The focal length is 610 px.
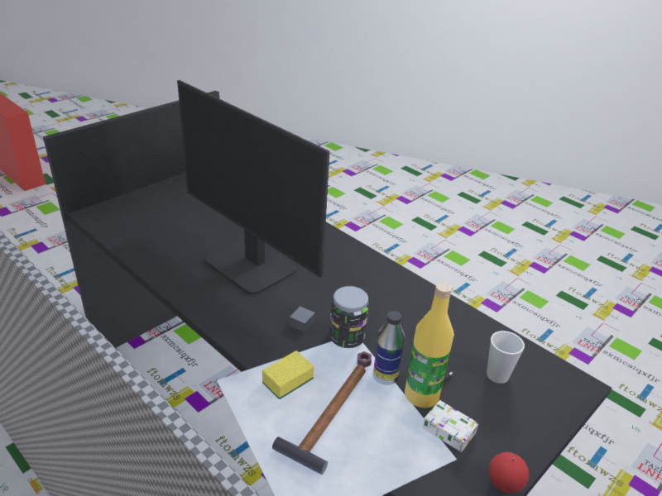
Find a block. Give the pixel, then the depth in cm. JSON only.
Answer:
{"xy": [302, 319], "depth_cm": 146.4}

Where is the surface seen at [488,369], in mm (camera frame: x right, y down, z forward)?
(357, 276, 1370)

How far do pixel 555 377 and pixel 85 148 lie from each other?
143.2 cm

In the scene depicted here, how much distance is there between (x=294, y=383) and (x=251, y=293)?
0.347 metres

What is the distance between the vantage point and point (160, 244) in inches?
68.46

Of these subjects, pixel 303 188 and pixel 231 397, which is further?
pixel 303 188

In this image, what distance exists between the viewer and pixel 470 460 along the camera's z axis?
119.4 cm

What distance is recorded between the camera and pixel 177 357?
86.70 inches

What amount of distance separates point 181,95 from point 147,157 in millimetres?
445

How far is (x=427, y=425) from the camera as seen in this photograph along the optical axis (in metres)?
1.236

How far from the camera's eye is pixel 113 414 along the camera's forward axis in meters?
0.864

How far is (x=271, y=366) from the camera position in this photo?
131.3cm

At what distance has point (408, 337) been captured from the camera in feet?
4.836

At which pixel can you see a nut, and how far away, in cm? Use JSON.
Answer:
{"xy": [364, 356], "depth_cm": 139.9}

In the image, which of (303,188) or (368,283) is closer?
(303,188)

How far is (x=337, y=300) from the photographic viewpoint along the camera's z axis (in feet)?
4.506

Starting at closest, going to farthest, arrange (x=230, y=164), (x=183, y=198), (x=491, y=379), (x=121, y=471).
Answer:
(x=121, y=471), (x=491, y=379), (x=230, y=164), (x=183, y=198)

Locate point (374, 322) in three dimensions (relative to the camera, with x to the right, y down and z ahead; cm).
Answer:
(10.8, 18.7, 151.2)

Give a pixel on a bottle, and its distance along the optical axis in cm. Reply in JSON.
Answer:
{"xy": [389, 350], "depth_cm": 128.1}

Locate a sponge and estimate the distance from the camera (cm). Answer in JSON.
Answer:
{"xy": [287, 374], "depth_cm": 129.6}

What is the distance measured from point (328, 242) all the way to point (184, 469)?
3.665 ft
